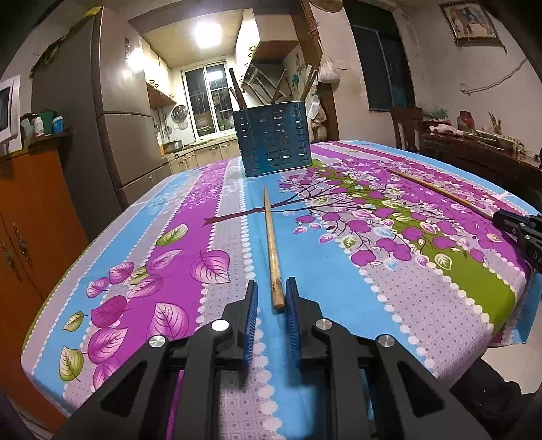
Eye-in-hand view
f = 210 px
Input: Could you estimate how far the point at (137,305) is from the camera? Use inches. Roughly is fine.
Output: 5 inches
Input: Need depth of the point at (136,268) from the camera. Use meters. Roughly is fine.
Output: 0.19 meters
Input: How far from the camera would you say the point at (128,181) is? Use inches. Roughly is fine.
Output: 30 inches
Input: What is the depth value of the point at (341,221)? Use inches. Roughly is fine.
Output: 8 inches
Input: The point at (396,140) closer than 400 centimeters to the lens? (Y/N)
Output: Y
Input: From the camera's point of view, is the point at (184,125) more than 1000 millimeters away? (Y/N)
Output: Y
